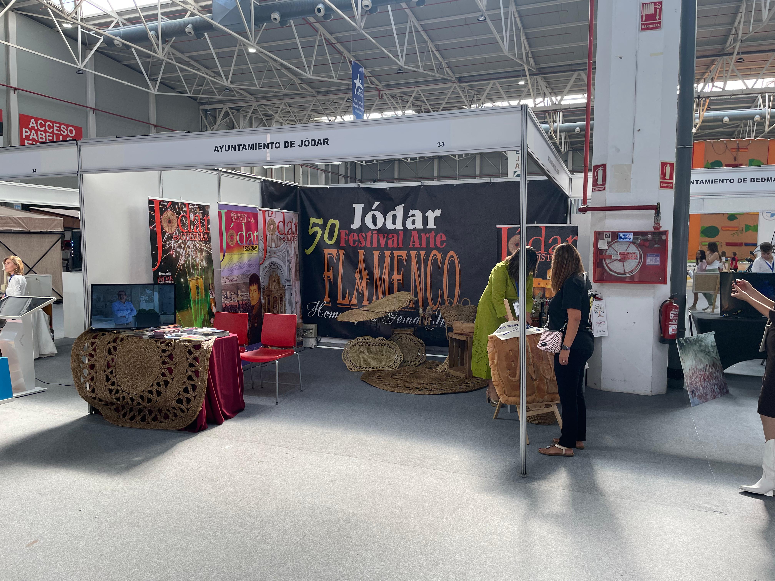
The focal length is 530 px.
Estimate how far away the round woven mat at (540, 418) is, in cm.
417.2
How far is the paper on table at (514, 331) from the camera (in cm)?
382.2
